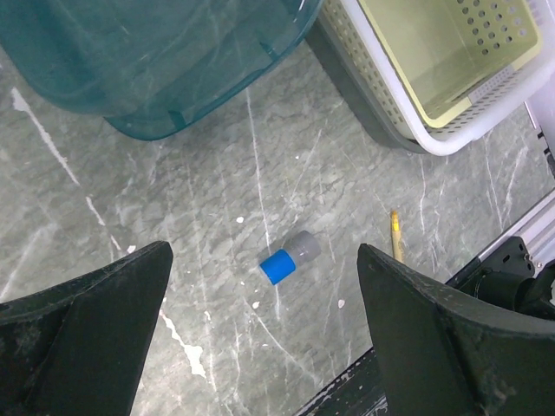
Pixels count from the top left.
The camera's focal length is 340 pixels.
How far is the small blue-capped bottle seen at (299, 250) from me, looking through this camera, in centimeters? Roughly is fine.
It's about 36 cm away.
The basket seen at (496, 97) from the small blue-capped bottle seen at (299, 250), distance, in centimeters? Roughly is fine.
It's about 27 cm.
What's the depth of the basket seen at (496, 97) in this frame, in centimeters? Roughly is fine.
Roughly 36 cm from the viewpoint.
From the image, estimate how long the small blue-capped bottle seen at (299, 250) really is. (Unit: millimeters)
About 63 mm, I think.
